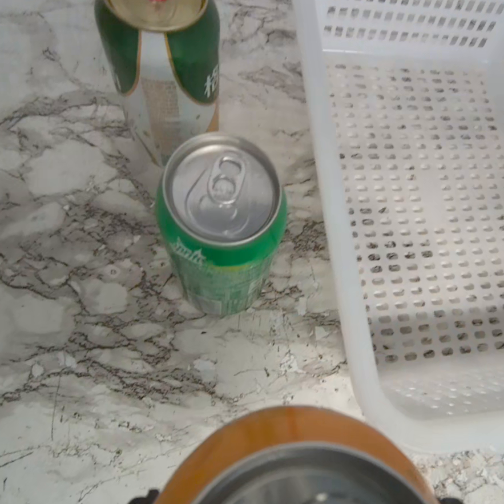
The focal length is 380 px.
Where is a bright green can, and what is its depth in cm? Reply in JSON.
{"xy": [219, 193], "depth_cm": 17.4}
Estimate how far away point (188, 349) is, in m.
0.27
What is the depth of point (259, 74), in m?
0.33
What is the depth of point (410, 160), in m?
0.34
